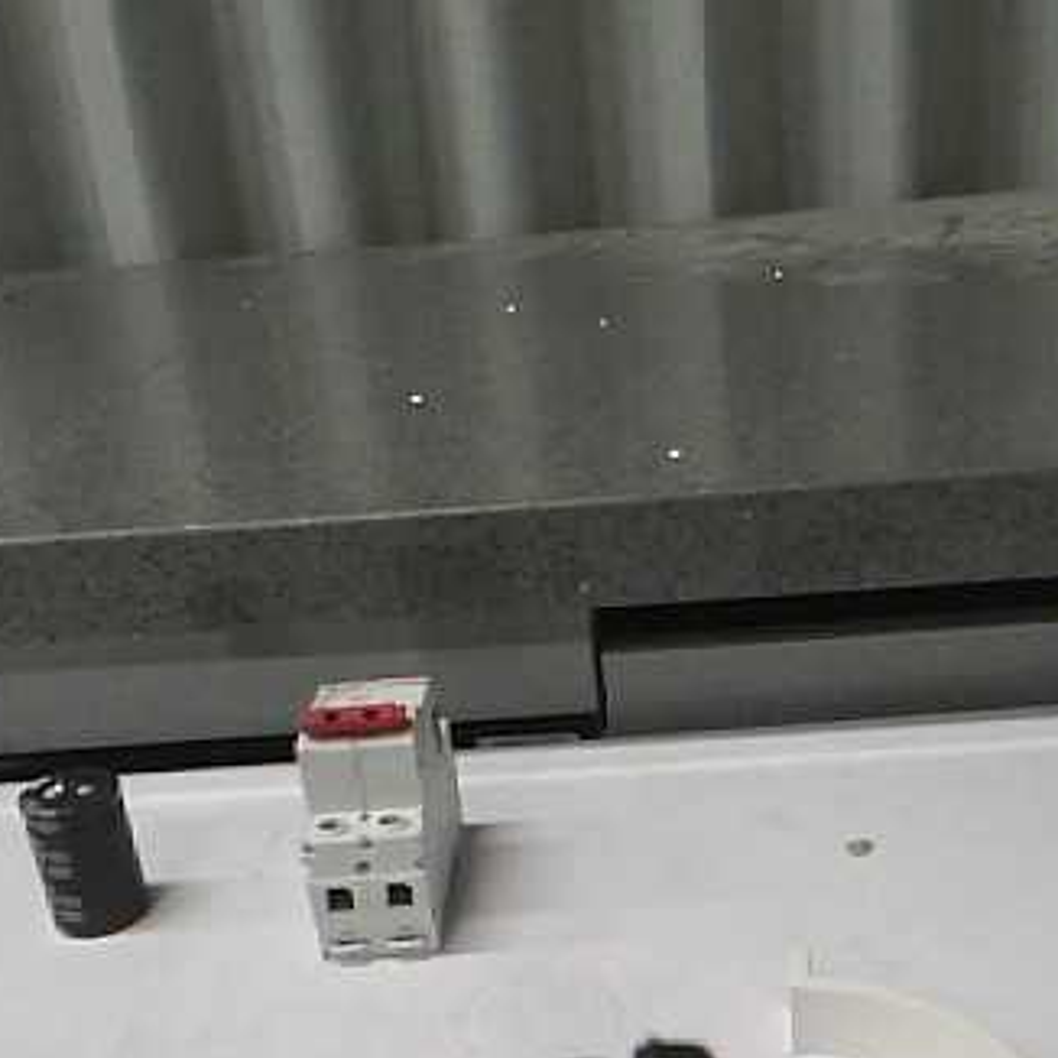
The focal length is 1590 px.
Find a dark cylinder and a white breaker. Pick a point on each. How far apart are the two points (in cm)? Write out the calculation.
Dark cylinder: at (89, 868), depth ≈ 49.4 cm
White breaker: at (378, 748), depth ≈ 46.3 cm
Difference in the image plane ≈ 10.0 cm
Depth difference = 49.4 − 46.3 = 3.1 cm
Total distance = √(difference in the image plane² + depth difference²) = √(10.0² + 3.1²) = 10.5 cm
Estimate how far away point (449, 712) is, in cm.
60.0
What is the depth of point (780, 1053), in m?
0.422
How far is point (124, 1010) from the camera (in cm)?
46.6
